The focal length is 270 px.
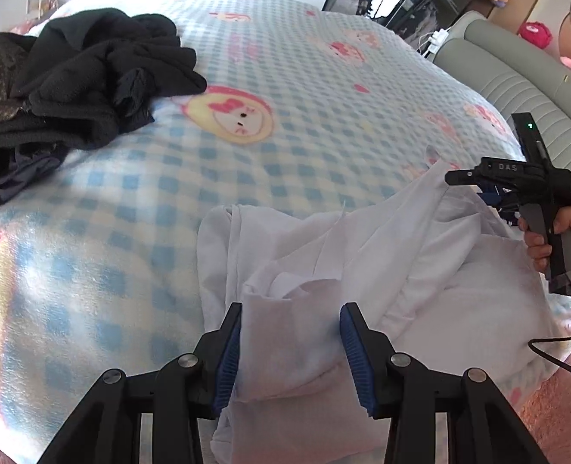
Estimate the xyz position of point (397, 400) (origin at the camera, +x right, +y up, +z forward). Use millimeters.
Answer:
(32, -48, 60)

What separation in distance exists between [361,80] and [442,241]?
1.541 ft

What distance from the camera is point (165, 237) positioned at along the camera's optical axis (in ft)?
0.498

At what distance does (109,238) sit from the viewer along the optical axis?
0.132 metres

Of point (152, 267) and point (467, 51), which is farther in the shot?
point (467, 51)

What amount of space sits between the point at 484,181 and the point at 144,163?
0.337 meters

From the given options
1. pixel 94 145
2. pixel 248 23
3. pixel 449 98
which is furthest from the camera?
pixel 449 98

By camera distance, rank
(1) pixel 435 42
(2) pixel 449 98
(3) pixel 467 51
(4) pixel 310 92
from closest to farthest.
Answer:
(4) pixel 310 92 < (2) pixel 449 98 < (3) pixel 467 51 < (1) pixel 435 42

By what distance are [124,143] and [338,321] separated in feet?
0.722

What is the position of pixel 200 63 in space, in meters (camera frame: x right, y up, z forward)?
(-0.139, 0.273, 0.350)

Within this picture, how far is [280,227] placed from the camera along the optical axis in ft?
0.539

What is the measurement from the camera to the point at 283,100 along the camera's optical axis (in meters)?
0.330

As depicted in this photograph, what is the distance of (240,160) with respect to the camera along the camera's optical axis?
223 mm

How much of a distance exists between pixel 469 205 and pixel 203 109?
34.2 cm

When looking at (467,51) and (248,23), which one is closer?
(248,23)

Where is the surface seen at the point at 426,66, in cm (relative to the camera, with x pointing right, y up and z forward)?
(54.7, 65.6, 78.3)

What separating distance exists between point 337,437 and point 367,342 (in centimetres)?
6.6

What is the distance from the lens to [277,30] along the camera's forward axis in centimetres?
57.7

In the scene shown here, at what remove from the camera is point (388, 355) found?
3.06 inches

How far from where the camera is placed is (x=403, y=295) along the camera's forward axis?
16.6cm

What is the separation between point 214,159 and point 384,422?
22.6 centimetres

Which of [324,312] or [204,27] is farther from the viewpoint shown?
[204,27]

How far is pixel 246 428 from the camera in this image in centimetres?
9.4
